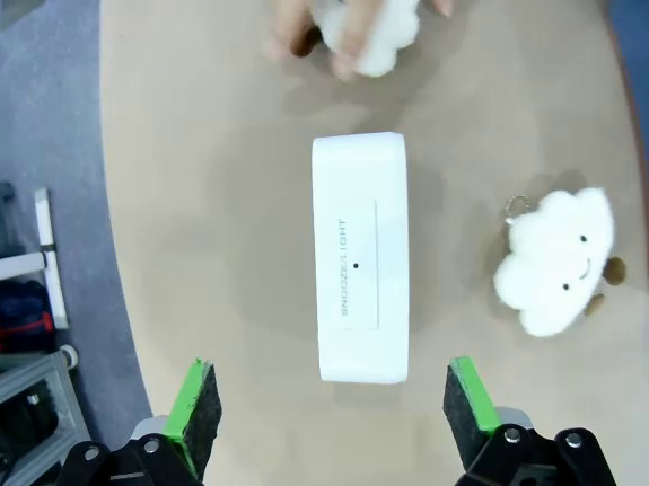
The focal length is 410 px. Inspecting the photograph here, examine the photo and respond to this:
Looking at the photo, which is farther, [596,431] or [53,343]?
[53,343]

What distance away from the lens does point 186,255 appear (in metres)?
0.279

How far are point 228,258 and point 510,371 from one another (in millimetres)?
219

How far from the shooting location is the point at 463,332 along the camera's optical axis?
26.9 cm

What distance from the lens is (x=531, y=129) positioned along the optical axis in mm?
255

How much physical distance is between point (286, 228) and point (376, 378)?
11.7 centimetres

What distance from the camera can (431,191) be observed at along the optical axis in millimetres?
263

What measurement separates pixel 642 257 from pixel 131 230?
0.396 m

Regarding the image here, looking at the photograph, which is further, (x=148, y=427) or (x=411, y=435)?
(x=411, y=435)

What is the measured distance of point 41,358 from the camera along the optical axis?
1062 millimetres

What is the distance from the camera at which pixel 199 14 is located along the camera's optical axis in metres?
0.264

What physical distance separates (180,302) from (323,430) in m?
0.142

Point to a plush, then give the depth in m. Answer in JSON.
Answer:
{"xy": [554, 262], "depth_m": 0.222}

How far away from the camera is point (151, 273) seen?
0.282 meters

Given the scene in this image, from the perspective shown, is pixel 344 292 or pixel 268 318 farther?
pixel 268 318

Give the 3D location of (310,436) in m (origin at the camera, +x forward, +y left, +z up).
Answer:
(0.284, 0.010, -0.146)

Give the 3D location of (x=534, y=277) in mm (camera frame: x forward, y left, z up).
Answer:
(228, -129, -21)

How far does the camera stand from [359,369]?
0.672ft
